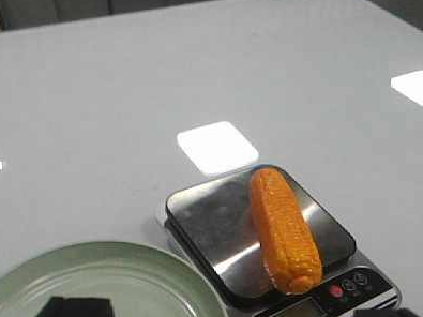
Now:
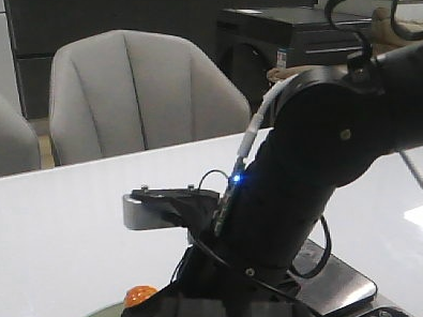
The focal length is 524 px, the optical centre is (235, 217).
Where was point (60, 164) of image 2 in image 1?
[6, 27]
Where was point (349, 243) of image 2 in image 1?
[331, 171]
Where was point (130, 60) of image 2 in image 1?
out of view
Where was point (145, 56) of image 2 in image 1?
out of view
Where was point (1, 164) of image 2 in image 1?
out of view
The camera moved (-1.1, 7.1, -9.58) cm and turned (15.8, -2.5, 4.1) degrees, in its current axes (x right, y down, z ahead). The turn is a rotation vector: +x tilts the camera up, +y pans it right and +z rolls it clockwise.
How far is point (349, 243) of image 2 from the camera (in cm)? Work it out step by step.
Same point in image 1: (331, 171)
Lens distortion: small
With the camera's turn undone = (331, 171) rotated by (-15.8, 2.5, -4.1) degrees = (358, 309)
Parallax in y = 309 - 243 = 66 px
Pixels from centre = 309 - 217 = 92 px
Depth = (focal length * move down - pixels from centre * move ahead) / parallax = (524 * 7.1 - 92 * (-9.58)) / 66 = (3720.4 - (-881.36)) / 66 = 4601.76 / 66 = 69.7 cm
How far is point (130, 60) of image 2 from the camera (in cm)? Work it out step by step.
Same point in image 1: out of view, so can't triangulate
Estimated depth ~ 125.2 cm
